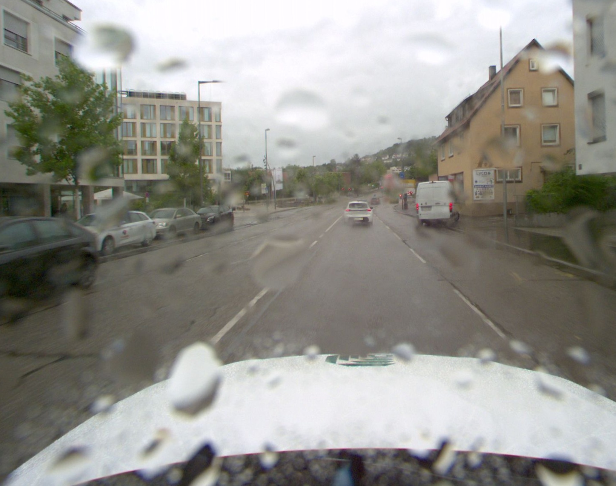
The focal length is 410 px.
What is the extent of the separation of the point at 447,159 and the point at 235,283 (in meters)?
32.9

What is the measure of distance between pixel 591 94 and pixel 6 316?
17.0m

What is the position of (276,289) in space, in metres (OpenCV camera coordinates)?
(-0.48, 0.77, 7.27)

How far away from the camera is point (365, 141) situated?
5713 centimetres

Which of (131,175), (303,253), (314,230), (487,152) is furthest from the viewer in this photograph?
(131,175)

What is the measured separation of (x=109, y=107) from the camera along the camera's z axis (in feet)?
72.4

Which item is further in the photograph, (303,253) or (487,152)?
(487,152)

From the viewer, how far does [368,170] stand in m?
58.0

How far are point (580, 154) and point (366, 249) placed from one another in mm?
9289

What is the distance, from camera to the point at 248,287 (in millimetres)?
7571

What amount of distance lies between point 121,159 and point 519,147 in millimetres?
25744

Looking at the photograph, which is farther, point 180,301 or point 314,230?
point 314,230

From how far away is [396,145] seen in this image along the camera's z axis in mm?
56681

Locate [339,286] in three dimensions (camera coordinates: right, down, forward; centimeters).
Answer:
(59, 73, 733)

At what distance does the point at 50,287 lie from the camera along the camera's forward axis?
7.81 m

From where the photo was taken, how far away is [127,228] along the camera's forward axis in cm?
1571

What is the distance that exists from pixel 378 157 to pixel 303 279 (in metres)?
51.8

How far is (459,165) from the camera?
3182 cm

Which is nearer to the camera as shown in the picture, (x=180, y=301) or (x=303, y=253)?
(x=180, y=301)

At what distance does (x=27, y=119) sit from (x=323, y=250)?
56.4ft

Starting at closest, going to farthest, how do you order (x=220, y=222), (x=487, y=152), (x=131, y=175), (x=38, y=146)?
(x=38, y=146), (x=220, y=222), (x=487, y=152), (x=131, y=175)

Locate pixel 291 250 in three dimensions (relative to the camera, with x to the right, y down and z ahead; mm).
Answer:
(-428, 189, 12941)

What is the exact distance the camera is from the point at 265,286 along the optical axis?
7.55 m
